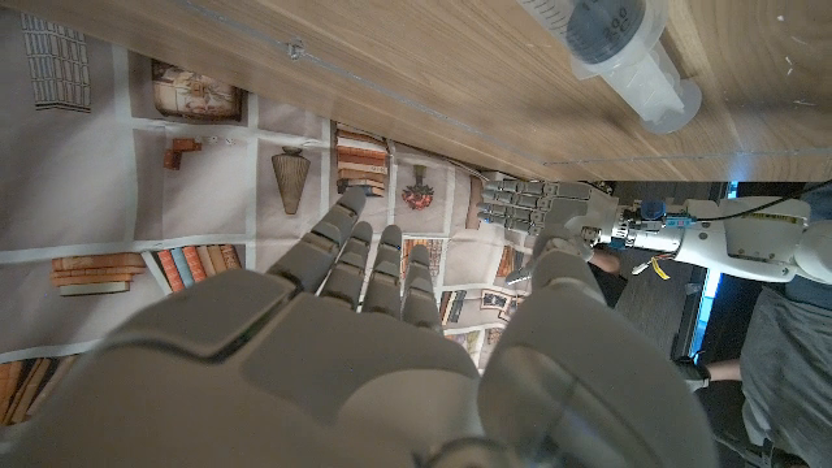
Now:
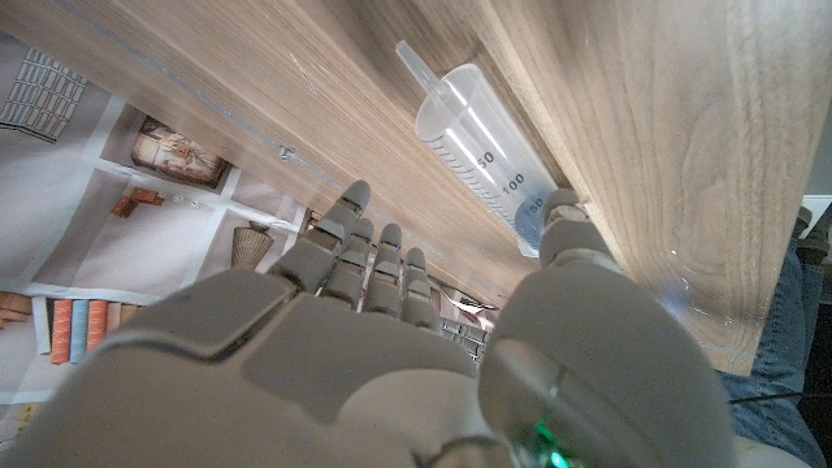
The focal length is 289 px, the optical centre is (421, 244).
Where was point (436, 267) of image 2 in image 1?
[471, 149]
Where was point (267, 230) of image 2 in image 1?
[300, 152]
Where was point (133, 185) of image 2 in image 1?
[170, 136]
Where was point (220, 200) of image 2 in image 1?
[249, 132]
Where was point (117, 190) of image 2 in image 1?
[160, 145]
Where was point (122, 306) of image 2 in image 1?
[208, 247]
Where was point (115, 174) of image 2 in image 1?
[151, 130]
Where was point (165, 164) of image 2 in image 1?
[188, 108]
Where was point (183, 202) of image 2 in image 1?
[218, 141]
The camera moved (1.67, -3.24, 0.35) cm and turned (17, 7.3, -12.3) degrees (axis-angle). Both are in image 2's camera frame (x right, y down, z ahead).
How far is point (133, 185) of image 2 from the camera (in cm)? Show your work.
In image 1: (170, 136)
Lens distortion: small, but non-square pixels can throw off triangulation
Estimated depth ≈ 50.9 cm
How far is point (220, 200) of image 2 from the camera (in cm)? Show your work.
In image 1: (249, 132)
Lens distortion: small, but non-square pixels can throw off triangulation
Estimated depth ≈ 58.3 cm
